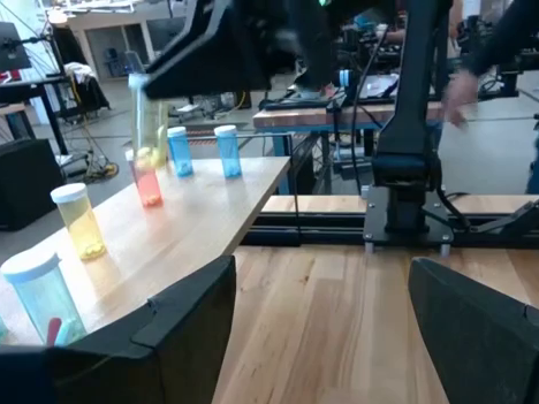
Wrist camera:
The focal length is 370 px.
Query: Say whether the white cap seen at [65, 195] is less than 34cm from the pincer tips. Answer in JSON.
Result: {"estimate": true}
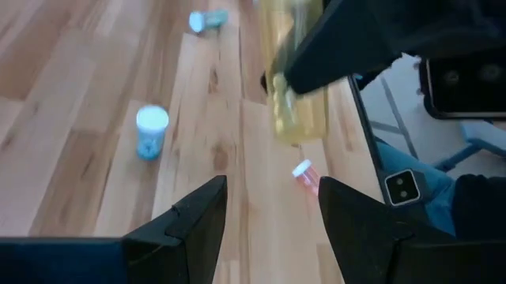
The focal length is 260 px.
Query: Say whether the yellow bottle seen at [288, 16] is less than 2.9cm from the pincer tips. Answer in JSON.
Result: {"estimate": false}
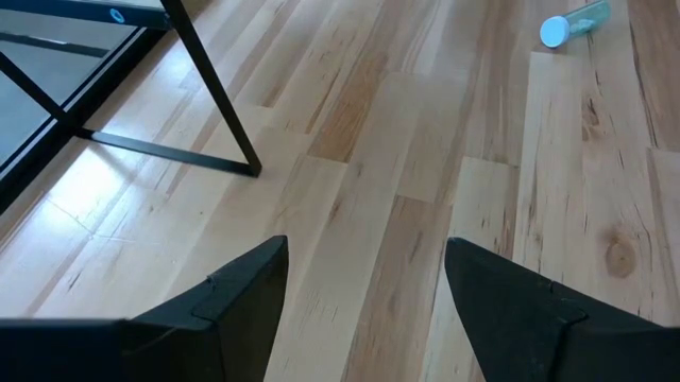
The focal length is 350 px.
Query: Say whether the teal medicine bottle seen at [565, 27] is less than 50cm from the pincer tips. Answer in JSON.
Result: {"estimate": true}
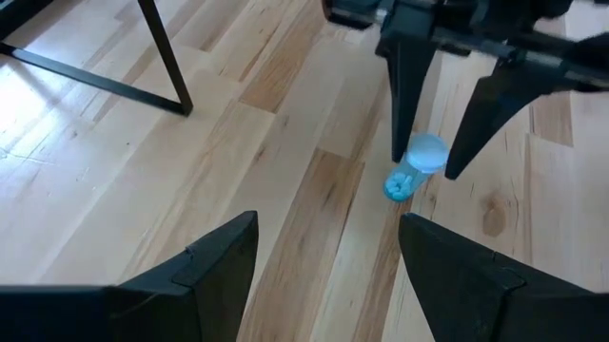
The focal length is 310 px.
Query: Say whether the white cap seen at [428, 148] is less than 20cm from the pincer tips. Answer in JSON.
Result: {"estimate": true}
